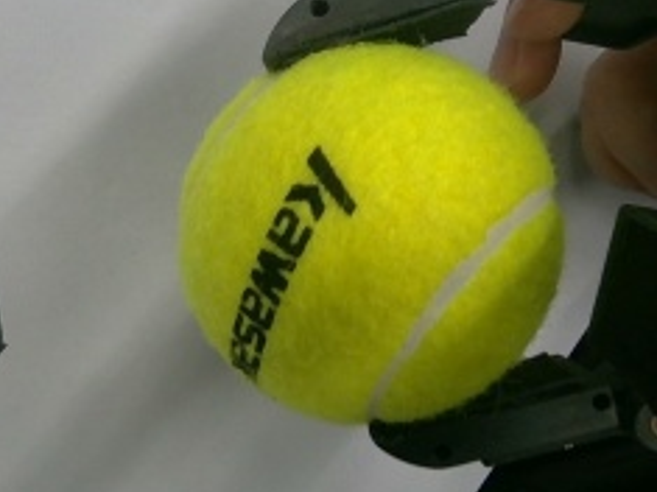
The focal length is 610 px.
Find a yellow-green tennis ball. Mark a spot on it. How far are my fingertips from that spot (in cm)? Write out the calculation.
Where the fingertips would meet: at (295, 236), depth: about 10.8 cm
Yellow-green tennis ball: at (370, 247), depth: about 8.6 cm
Ahead = object depth - fingertip depth = 8.6 - 10.8 = -2.2 cm
Right of the fingertips: about 1.0 cm
Down from the fingertips: about 0.2 cm
Distance = sqrt(ahead^2 + right^2 + down^2) = sqrt((-2.2)^2 + 1.0^2 + 0.2^2) = 2.4 cm
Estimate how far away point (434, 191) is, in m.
0.085
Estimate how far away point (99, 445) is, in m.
0.162
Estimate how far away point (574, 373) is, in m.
0.105
